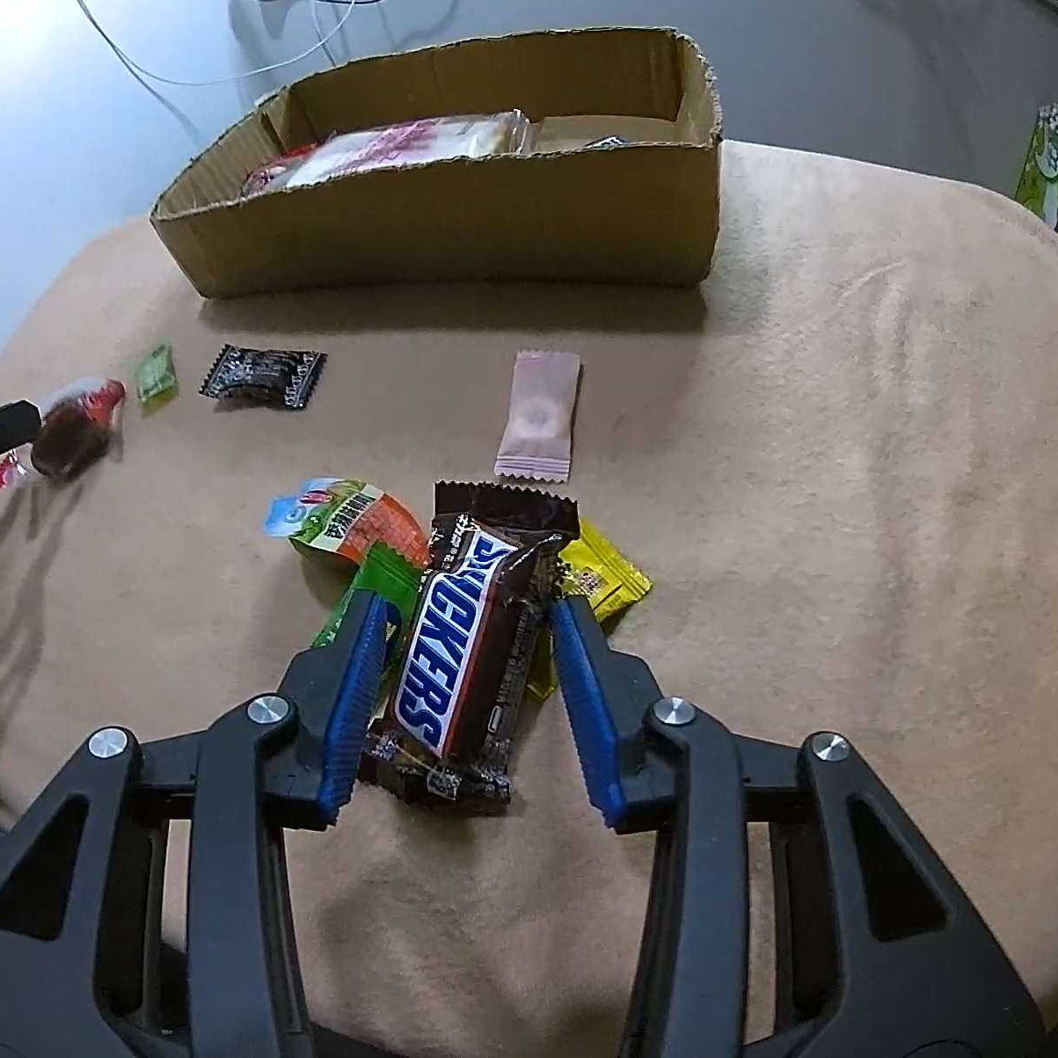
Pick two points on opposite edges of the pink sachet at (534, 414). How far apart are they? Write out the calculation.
True size ≈ 2.1 cm
Endpoints: (508, 412), (573, 419)
Size in the image = √((573 − 508)² + (419 − 412)²) = 65 px
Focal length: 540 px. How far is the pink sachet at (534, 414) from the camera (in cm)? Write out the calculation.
Depth = focal length × true size ÷ size in the image = 540 × 2.1 ÷ 65 = 17.4 cm
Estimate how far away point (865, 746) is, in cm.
9.5
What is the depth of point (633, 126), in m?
0.253
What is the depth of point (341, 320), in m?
0.224
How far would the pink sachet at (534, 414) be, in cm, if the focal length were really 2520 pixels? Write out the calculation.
Depth = focal length × true size ÷ size in the image = 2520 × 2.1 ÷ 65 = 81.4 cm
